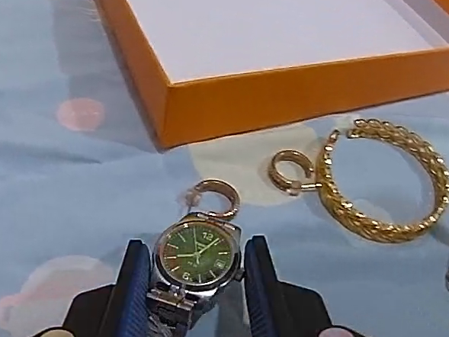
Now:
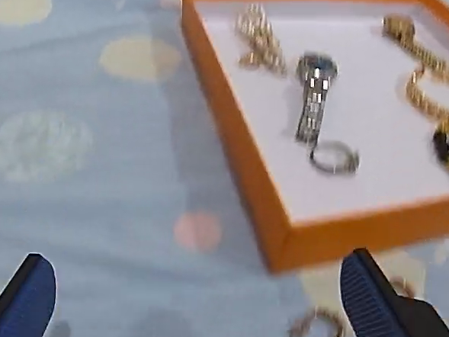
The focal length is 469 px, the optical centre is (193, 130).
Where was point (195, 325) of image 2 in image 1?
[79, 202]
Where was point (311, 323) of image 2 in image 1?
[200, 197]
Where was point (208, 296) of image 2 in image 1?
[92, 174]
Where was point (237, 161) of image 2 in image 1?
[120, 45]
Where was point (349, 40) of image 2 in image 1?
out of view
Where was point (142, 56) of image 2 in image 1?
out of view
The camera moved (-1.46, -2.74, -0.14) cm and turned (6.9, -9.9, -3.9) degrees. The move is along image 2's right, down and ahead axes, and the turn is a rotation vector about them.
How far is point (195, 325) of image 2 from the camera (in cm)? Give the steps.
In image 1: (79, 202)
Lens distortion: too large to triangulate
Depth by eye ≈ 15.6 cm
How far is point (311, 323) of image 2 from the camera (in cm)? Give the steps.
In image 1: (200, 197)
Lens distortion: too large to triangulate
Depth by eye ≈ 15.8 cm
